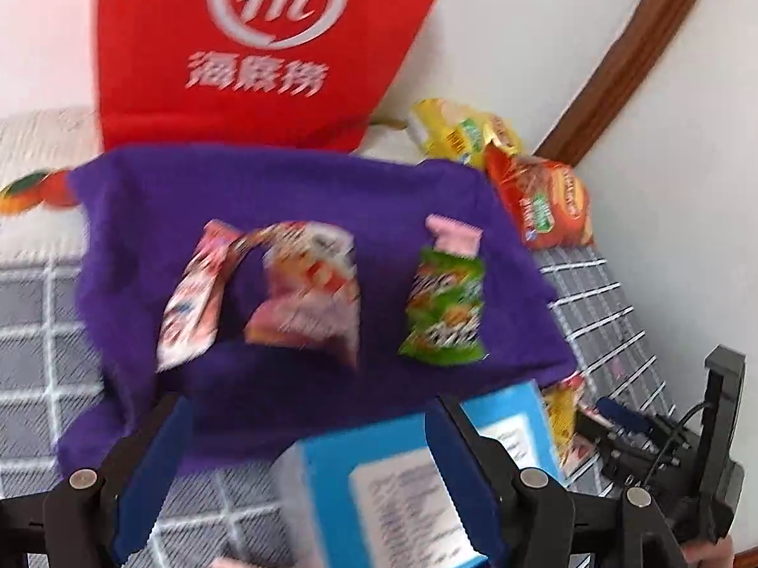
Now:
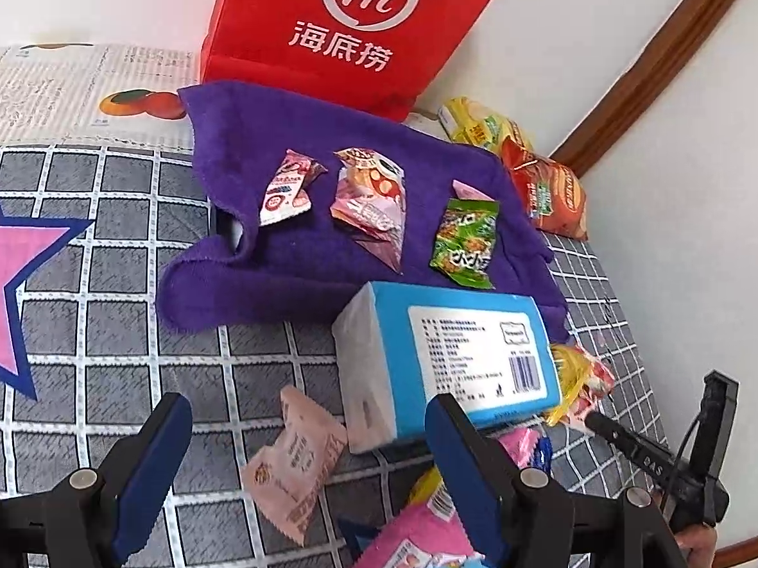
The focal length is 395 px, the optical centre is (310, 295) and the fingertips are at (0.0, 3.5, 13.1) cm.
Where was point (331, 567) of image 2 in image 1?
out of view
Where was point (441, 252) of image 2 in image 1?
[413, 332]
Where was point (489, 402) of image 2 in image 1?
[463, 557]
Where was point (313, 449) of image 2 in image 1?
out of view
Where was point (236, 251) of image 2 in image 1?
[126, 423]
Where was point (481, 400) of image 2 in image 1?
[453, 558]
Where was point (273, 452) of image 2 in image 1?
out of view
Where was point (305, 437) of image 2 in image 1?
out of view
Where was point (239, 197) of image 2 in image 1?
[128, 334]
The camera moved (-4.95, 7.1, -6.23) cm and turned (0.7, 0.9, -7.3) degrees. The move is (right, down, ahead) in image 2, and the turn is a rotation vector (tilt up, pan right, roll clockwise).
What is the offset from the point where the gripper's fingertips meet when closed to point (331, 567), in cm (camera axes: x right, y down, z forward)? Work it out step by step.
In image 1: out of view, so can't triangulate
Estimated depth ≈ 18.0 cm
Right of the camera ≈ 1.2 cm
Down from the camera ≈ 15.0 cm
Offset = (right, down, depth) - fingertips = (1.2, 15.0, 18.0) - (0.0, 3.5, 13.1) = (1.2, 11.5, 4.9) cm
Between the fingers? no
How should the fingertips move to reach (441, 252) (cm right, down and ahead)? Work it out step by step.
In image 1: (413, 332)
Lens distortion: small
Corrected for the turn = (413, 332) rotated by (-0.7, -0.9, 7.3) degrees = (401, 349)
Shift in y = 349 - 252 = 97 px
Pixels from centre = 349 - 295 = 54 px
Depth = (focal length · move down - pixels from centre · move ahead) / shift = (395 · 7.1 - 54 · (-6.23)) / 97 = (2804.5 - (-336.42)) / 97 = 3140.92 / 97 = 32.4 cm
Right of the camera ≈ 11.3 cm
Down from the camera ≈ -3.8 cm
Offset = (right, down, depth) - fingertips = (11.3, -3.8, 32.4) - (0.0, 3.5, 13.1) = (11.3, -7.3, 19.3) cm
Between the fingers? no
